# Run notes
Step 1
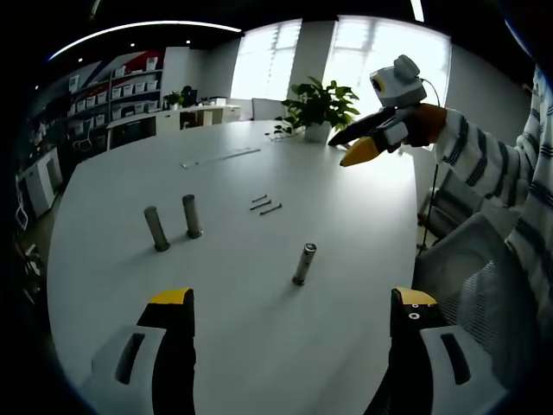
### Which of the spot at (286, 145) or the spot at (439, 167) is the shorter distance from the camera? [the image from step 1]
the spot at (286, 145)

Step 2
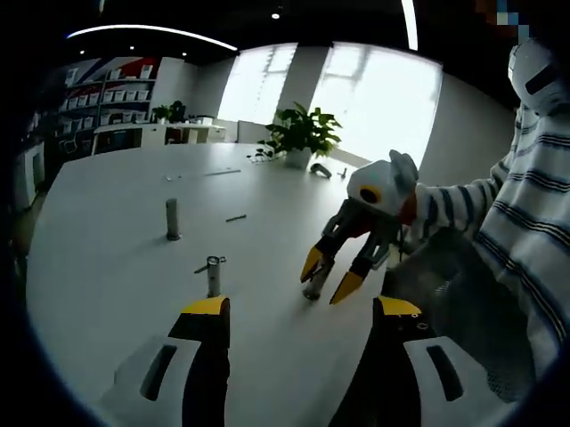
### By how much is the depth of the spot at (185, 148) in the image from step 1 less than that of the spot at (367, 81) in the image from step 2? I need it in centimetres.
143.8 cm

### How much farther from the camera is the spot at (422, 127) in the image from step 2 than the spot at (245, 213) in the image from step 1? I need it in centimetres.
155.0 cm

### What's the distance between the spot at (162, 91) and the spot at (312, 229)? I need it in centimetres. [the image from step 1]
522.7 cm

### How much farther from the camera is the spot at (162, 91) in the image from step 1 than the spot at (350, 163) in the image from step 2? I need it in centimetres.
53.3 cm

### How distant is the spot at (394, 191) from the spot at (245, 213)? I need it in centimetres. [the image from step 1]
50.0 cm

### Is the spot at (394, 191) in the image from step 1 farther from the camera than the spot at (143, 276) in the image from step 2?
yes

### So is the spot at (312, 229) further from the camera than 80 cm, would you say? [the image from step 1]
no

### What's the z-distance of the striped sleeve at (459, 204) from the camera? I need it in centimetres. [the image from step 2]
23.3 cm

